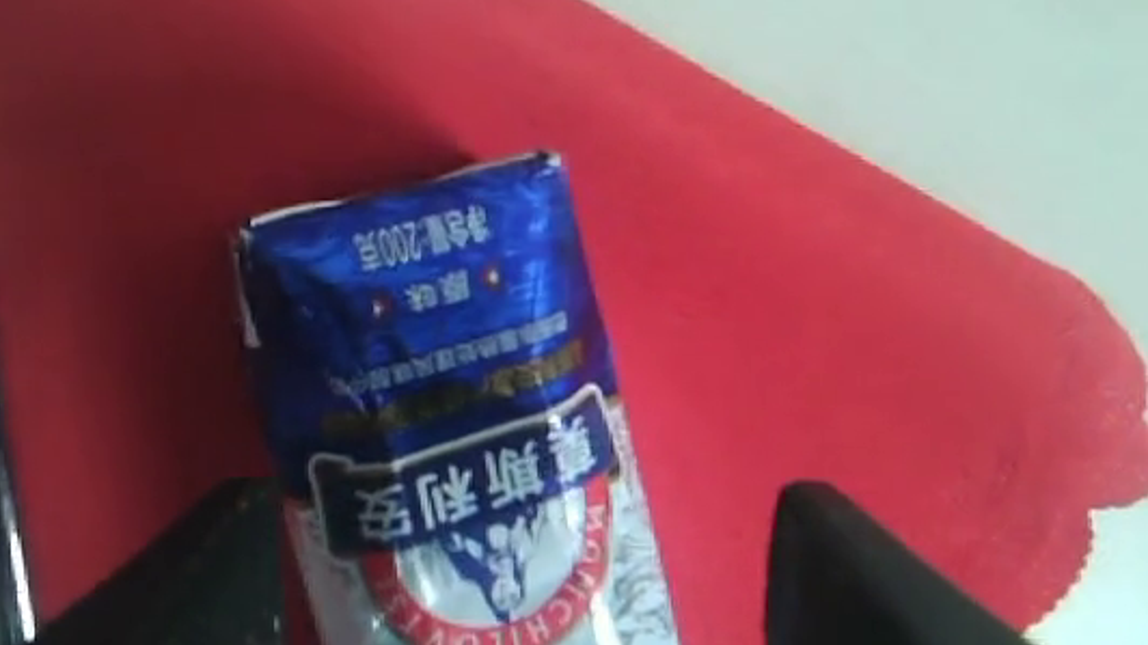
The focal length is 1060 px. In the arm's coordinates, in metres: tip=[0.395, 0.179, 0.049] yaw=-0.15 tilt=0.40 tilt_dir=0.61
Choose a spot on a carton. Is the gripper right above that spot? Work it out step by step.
Carton: at (465, 436)
Going straight down, the gripper lands at: (472, 494)
Gap right in the picture: about -0.001 m
Gap up in the picture: about 0.008 m
Picture right, in the arm's axes = (cos(yaw), sin(yaw)) = (cos(-0.15), sin(-0.15)) = (0.989, -0.149)
Picture up, in the arm's axes = (-sin(yaw), cos(yaw)) = (0.149, 0.989)
Move = gap right * picture right + gap up * picture up = -0.001 * (0.989, -0.149) + 0.008 * (0.149, 0.989) = (0.000, 0.008) m
Goal = tip + move = (0.395, 0.179) + (0.000, 0.008) = (0.395, 0.187) m
Distance to move = sqrt(0.000^2 + 0.008^2) = 0.008 m
Lined up (within 0.02 m)? 0.008 < 0.02, so yes
